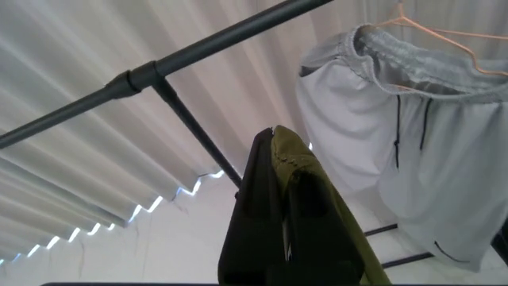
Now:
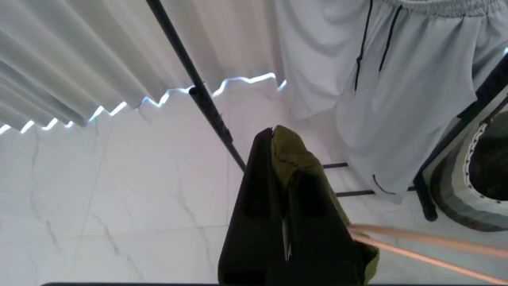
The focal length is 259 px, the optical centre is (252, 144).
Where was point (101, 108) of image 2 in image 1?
[139, 207]
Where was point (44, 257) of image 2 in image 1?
out of view
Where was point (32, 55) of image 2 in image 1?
[79, 172]
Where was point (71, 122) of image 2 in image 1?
[113, 224]
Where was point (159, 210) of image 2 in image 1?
out of view
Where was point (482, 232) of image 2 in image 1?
out of view
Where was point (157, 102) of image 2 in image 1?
[191, 191]
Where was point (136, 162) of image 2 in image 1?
[179, 257]
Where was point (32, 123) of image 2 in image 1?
[79, 230]
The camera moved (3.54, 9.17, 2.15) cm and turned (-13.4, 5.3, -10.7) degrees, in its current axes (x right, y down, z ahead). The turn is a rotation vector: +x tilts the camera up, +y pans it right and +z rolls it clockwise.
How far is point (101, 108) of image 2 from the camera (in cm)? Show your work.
Same point in image 1: (139, 207)
Lens distortion: small
With the camera's turn undone = (139, 207) rotated by (13.4, -5.3, 10.7) degrees = (107, 122)
Shift in y = 122 - 108 = 14 px
Pixels from centre = 122 - 144 = -22 px
Depth = (focal length * move down - pixels from centre * move ahead) / shift = (259 * 9.17 - (-22) * 2.15) / 14 = (2375.03 - (-47.3)) / 14 = 2422.33 / 14 = 173.0 cm
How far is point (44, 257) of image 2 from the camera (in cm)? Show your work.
Same point in image 1: out of view, so can't triangulate
Estimated depth ≈ 132.0 cm
